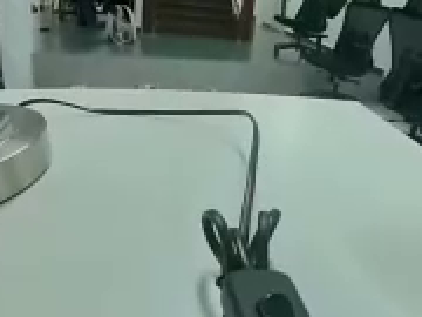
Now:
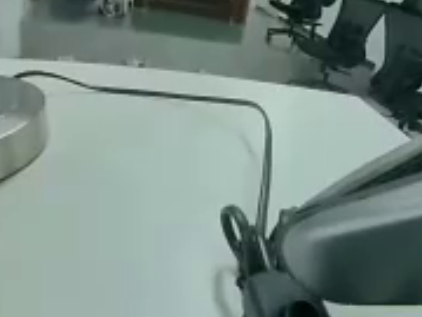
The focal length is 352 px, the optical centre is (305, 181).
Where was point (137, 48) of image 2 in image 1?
[147, 72]
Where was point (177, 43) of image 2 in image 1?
[186, 65]
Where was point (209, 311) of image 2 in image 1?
[194, 314]
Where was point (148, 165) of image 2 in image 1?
[146, 179]
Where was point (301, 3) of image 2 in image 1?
[305, 16]
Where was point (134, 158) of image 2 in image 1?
[133, 173]
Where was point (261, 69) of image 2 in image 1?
[270, 83]
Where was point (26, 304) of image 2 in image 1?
[26, 310]
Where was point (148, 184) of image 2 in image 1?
[145, 197]
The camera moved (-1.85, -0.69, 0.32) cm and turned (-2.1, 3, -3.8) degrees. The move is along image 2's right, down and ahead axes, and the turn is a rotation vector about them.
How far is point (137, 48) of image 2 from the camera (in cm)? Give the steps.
In image 1: (147, 72)
Lens distortion: too large to triangulate
Estimated depth ≈ 288.6 cm
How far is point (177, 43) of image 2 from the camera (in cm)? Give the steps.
In image 1: (186, 65)
Lens distortion: too large to triangulate
Estimated depth ≈ 301.4 cm
